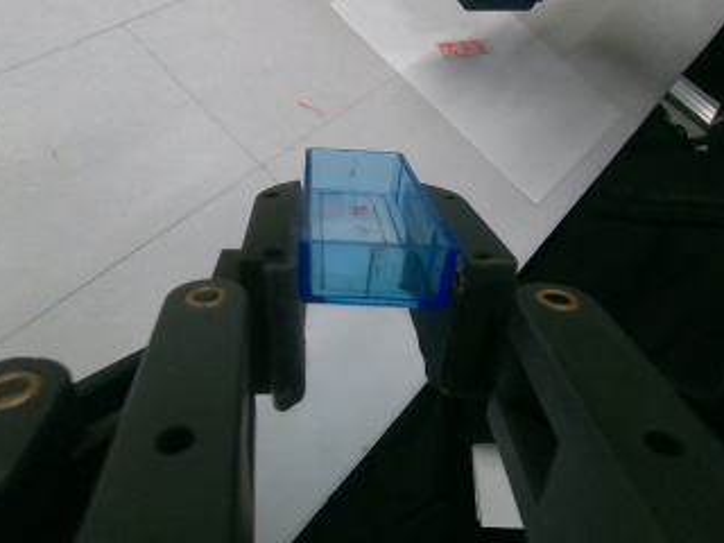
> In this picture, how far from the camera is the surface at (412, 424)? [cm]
Somewhere near 18.7 cm.
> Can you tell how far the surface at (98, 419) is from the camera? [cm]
About 6.7 cm.
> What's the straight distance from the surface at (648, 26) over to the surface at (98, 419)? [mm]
Roughly 419 mm.
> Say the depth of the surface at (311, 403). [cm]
I'd estimate 17.1 cm.
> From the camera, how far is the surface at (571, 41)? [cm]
That's 31.7 cm.
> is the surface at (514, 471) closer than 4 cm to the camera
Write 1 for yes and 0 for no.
0
